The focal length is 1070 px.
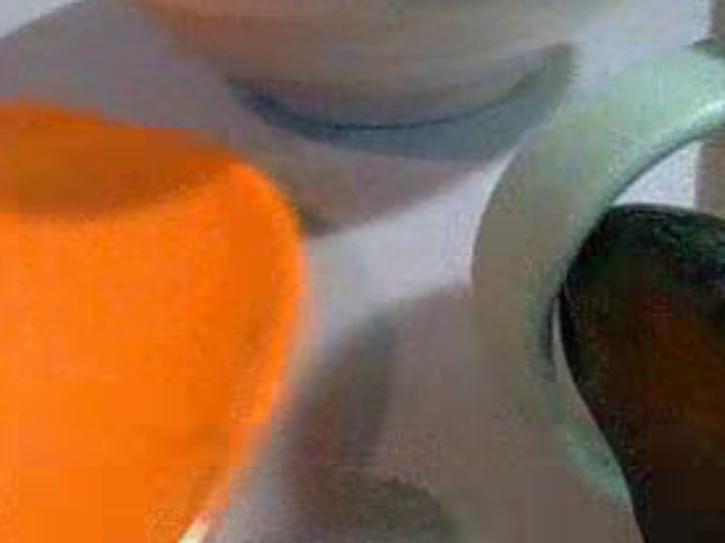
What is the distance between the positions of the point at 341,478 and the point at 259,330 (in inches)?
0.91

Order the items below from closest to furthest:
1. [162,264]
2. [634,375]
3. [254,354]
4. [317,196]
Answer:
[634,375], [254,354], [162,264], [317,196]

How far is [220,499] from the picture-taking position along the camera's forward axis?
132 mm

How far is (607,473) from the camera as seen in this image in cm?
11.2

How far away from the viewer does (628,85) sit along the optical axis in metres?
0.106

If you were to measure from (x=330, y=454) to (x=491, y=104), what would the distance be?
0.102 m

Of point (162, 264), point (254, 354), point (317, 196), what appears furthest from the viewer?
point (317, 196)

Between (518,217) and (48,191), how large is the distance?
0.415ft

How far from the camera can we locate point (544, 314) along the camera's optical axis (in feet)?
0.345

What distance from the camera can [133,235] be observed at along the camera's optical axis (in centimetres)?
18.8

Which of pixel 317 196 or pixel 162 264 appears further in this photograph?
pixel 317 196

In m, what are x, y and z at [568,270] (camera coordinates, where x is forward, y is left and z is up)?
(0.105, -0.019, 0.000)

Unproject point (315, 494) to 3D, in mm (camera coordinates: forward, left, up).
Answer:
(151, 7, -30)

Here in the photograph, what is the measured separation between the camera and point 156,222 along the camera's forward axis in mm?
188

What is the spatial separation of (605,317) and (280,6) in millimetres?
99

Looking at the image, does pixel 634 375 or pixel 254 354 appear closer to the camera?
pixel 634 375

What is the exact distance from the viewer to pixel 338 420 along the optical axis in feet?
0.530

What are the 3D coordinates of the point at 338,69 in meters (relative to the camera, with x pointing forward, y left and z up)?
(0.197, 0.005, 0.037)

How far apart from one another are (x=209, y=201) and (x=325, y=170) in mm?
39

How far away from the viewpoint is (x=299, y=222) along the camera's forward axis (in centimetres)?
20.6

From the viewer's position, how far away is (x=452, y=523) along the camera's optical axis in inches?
5.68
